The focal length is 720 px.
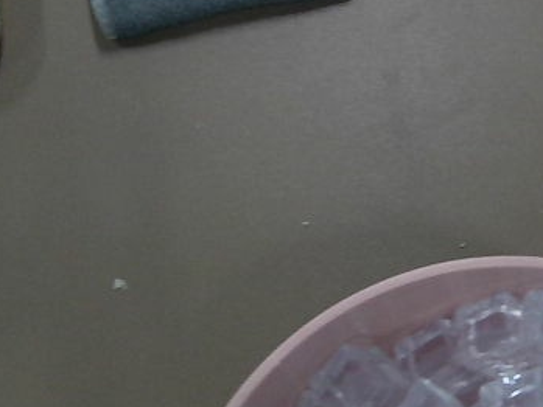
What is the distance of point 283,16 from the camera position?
355 millimetres

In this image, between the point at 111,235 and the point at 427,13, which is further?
the point at 427,13

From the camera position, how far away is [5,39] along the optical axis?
0.36m

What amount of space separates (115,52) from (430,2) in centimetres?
15.4

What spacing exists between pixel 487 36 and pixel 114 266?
0.674 feet

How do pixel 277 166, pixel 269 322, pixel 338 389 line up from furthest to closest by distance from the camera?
pixel 277 166, pixel 269 322, pixel 338 389

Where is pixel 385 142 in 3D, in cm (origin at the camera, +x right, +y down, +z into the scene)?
(5.3, -2.8, 33.1)

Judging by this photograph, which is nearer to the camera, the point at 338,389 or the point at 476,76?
the point at 338,389

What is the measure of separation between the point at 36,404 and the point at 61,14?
0.605 ft

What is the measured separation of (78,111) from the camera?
348 millimetres

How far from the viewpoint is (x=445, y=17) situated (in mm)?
348

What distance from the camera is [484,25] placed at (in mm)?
345

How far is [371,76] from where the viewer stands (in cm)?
34.2

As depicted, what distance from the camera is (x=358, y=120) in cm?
33.6

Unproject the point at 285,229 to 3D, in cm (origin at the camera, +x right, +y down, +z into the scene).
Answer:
(0.6, 1.2, 32.2)

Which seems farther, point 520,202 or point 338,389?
point 520,202

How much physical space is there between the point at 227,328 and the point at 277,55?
13.3cm

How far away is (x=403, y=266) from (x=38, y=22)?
0.21m

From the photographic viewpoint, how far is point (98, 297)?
1.051ft

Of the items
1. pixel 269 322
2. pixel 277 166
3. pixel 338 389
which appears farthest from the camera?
pixel 277 166

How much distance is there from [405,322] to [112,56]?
20.2 cm

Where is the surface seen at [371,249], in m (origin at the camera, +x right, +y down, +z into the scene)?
(0.044, 0.020, 0.316)

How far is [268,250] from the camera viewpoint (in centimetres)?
32.0
